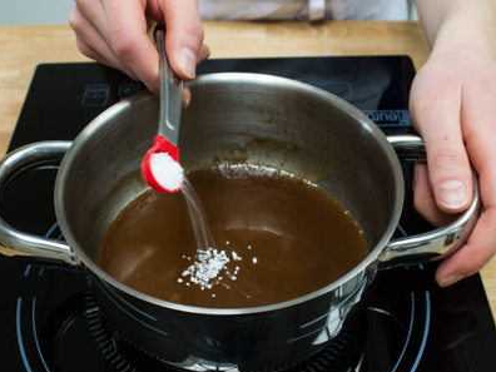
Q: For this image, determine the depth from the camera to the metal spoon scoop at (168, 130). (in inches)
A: About 19.8 inches from the camera.
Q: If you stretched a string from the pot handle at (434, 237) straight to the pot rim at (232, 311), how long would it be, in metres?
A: About 0.124 metres apart.
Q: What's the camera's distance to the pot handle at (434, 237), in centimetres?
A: That's 43.1 centimetres.
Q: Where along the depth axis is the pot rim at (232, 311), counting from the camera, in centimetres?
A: Maybe 38.8 centimetres.
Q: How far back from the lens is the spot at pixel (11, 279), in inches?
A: That's 19.9 inches.
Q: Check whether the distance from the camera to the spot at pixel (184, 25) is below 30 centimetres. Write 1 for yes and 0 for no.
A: 0
